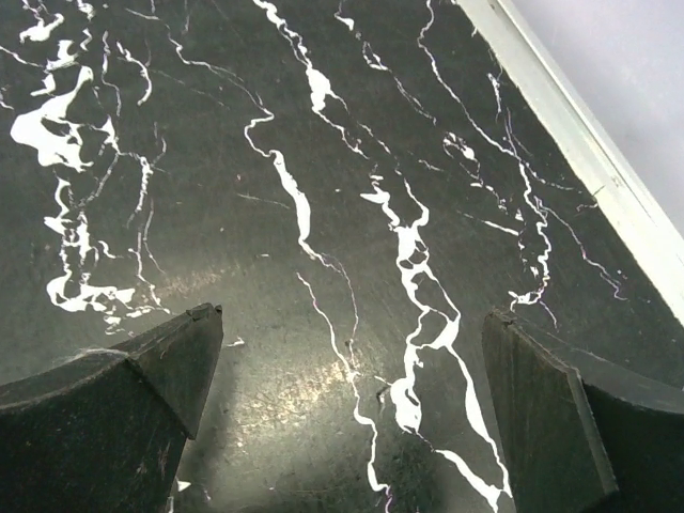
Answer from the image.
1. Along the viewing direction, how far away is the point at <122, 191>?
20.6 cm
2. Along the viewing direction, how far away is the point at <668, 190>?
25.3 cm
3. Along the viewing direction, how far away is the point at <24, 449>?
6.7 cm
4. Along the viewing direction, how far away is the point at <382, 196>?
22.1 cm
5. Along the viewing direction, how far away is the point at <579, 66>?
28.2 cm
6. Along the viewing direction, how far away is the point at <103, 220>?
20.0 cm
